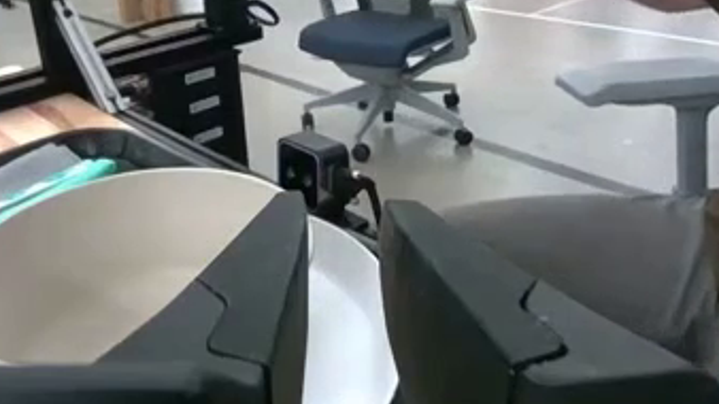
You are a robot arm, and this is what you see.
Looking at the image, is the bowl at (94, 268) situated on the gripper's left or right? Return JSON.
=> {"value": "left"}
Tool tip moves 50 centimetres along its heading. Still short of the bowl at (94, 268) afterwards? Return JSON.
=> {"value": false}
